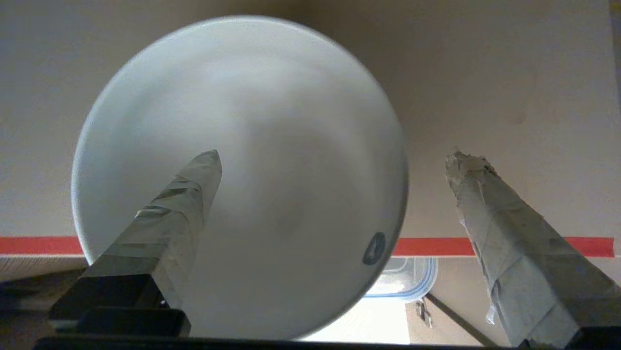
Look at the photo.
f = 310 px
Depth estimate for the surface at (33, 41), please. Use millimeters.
Approx. 182 millimeters.

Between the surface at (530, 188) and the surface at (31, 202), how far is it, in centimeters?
Approx. 27.3 centimeters.

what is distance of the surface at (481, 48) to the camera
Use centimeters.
Approx. 17.7 centimeters.

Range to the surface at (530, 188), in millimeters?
Approx. 168 millimeters.

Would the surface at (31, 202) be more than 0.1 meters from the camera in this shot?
Yes.

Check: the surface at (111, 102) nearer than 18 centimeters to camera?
Yes.

